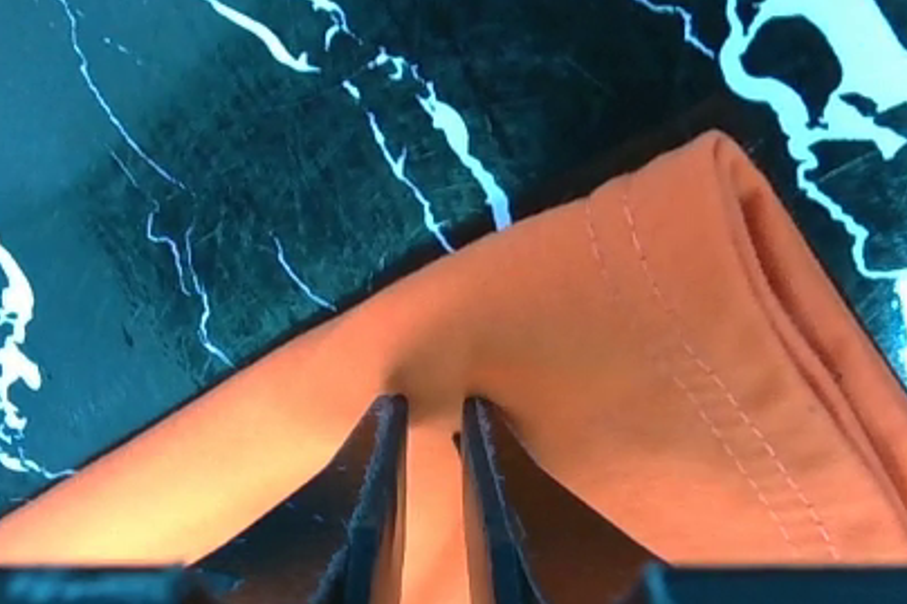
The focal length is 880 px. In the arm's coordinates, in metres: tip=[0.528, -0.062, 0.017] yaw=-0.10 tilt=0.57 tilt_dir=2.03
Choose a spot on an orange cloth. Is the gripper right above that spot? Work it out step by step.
Orange cloth: at (674, 360)
Spot straight below the gripper: (431, 418)
Error right in the picture: about 0.038 m
Error up in the picture: about 0.018 m
Picture right, in the arm's axes = (cos(yaw), sin(yaw)) = (cos(-0.10), sin(-0.10)) = (0.995, -0.100)
Picture up, in the arm's axes = (-sin(yaw), cos(yaw)) = (0.100, 0.995)
Move = error right * picture right + error up * picture up = 0.038 * (0.995, -0.100) + 0.018 * (0.100, 0.995) = (0.040, 0.014) m
Target = tip + move = (0.528, -0.062) + (0.040, 0.014) = (0.568, -0.048) m
Distance to move = sqrt(0.040^2 + 0.014^2) = 0.042 m
Lined up (within 0.02 m)? 0.042 >= 0.02, so no
